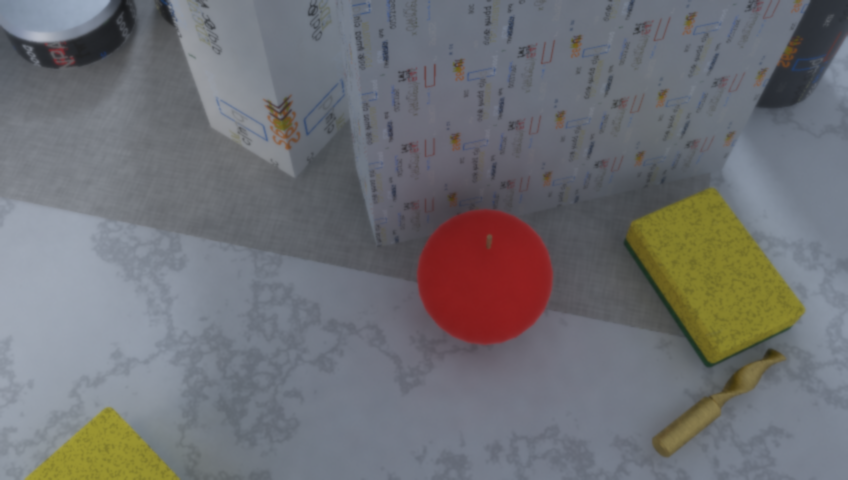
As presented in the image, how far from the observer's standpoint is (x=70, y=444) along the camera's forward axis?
432 millimetres

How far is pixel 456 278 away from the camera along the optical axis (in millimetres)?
442

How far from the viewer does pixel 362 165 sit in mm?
487

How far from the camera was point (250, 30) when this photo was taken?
435 millimetres

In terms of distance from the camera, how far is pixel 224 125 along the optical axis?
547mm

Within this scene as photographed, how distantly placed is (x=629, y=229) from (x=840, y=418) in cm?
14.9

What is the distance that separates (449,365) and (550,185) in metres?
0.118

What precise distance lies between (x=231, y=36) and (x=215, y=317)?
156 millimetres

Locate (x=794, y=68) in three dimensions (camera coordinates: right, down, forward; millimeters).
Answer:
(221, -102, 529)

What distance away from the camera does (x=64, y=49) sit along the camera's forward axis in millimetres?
565

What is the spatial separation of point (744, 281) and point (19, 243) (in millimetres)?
416

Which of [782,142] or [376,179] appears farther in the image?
[782,142]

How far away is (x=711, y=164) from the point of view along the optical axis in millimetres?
536

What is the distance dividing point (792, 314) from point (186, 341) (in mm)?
330

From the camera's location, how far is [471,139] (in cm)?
44.8

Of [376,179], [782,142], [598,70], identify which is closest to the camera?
[598,70]

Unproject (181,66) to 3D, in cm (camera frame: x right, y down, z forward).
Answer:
(-16.1, -11.5, 58.7)

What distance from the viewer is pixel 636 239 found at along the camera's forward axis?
50.1 centimetres

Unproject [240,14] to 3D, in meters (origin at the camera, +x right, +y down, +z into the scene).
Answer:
(-0.089, -0.109, 0.429)

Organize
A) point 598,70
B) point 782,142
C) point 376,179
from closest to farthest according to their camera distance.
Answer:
point 598,70 < point 376,179 < point 782,142

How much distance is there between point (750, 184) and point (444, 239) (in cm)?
21.2

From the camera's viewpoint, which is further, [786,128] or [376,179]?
[786,128]
